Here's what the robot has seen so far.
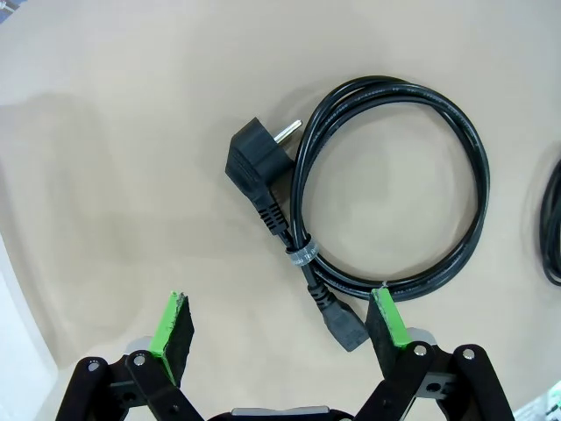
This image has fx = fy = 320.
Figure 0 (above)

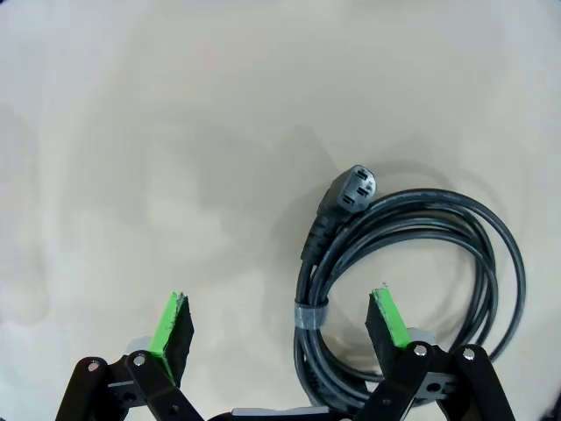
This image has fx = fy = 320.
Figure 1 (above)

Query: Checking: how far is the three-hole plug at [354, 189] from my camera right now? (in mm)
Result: Roughly 148 mm
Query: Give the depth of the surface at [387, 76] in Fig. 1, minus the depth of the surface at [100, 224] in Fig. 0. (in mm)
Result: -44 mm
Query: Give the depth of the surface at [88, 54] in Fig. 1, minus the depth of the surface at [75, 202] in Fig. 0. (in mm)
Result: -35 mm
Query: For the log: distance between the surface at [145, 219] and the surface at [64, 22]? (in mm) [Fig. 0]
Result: Roughly 181 mm
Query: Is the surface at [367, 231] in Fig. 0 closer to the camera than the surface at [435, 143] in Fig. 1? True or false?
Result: False
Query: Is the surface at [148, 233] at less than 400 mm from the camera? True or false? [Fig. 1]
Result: True
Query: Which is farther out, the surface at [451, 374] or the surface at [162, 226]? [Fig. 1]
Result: The surface at [162, 226]
